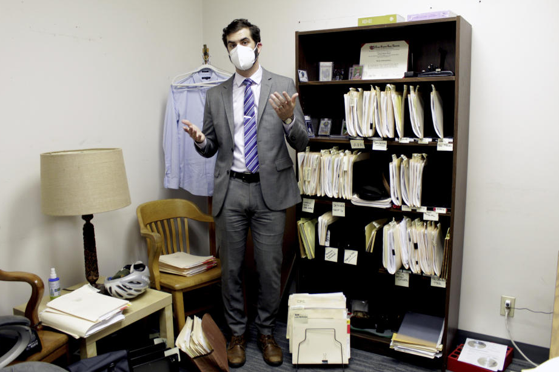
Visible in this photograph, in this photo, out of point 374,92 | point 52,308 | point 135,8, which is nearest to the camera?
point 52,308

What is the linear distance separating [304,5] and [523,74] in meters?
1.40

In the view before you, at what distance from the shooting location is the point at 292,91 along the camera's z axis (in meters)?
2.40

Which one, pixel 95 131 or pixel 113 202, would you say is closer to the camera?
pixel 113 202

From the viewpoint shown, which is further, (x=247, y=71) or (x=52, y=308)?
(x=247, y=71)

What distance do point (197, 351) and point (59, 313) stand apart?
2.25 feet

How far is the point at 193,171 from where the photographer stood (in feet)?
9.54

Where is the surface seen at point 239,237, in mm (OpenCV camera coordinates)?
(-222, 289, 2451)

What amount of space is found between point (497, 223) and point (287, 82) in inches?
55.5

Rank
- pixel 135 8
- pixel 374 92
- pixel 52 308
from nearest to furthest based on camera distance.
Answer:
pixel 52 308, pixel 374 92, pixel 135 8

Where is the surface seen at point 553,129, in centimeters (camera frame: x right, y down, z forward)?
(142, -29, 226)

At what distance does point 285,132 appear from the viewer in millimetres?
2291

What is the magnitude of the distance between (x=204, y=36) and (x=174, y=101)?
0.74m

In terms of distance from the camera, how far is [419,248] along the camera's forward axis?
7.56 ft

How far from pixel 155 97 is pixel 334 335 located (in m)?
1.91

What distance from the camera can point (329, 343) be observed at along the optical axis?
92.7 inches

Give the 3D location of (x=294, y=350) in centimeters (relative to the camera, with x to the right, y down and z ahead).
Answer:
(8, 88, 235)

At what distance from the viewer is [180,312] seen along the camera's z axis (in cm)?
249

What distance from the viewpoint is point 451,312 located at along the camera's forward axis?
239cm

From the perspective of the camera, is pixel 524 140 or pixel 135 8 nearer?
pixel 524 140

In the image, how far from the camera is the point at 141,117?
288cm

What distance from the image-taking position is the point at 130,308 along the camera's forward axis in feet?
7.09

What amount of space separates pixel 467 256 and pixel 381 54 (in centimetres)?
127
